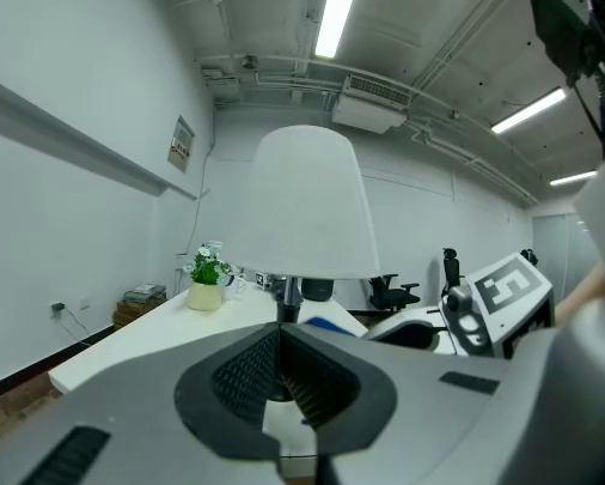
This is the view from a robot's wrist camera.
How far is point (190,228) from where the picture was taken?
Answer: 223.4 cm
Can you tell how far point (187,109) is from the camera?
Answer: 152.7 cm
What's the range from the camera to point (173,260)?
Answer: 194.0 cm
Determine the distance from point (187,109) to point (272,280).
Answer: 221.2 cm
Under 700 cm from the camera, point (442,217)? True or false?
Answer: true
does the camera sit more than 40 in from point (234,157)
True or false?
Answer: true
